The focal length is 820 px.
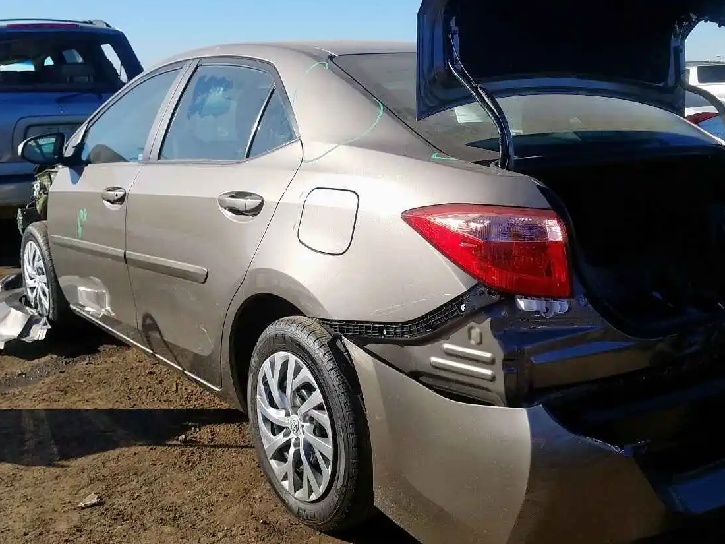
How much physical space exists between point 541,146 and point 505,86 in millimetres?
281

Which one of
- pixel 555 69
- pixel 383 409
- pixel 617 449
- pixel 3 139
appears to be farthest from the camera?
pixel 3 139

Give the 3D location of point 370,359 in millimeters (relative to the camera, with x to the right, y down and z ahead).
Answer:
(24, 258, 2443)

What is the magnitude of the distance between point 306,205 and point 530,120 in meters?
0.86

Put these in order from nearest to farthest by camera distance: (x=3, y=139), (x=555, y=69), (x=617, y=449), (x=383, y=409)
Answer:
(x=617, y=449)
(x=383, y=409)
(x=555, y=69)
(x=3, y=139)

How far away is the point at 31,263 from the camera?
5290mm

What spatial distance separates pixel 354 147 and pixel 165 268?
1.20m

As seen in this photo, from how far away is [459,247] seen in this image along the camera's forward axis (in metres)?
2.21

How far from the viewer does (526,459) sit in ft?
6.68

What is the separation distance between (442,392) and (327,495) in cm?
72

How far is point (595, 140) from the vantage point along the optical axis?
280 centimetres

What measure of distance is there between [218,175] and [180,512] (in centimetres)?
129

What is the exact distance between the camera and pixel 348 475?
2598 mm

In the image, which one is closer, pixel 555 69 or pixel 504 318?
pixel 504 318

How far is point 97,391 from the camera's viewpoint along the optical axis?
14.5 feet

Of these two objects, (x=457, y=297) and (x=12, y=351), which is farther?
(x=12, y=351)

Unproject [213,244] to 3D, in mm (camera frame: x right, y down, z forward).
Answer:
(-560, -105, 3156)

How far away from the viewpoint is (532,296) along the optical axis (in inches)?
84.6

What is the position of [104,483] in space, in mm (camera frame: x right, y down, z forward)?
(-1042, 856, 3428)

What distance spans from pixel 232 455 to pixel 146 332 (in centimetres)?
72

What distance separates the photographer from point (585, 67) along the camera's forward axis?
3.01 m

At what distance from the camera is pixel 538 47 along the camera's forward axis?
284cm

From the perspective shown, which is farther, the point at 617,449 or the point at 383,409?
the point at 383,409
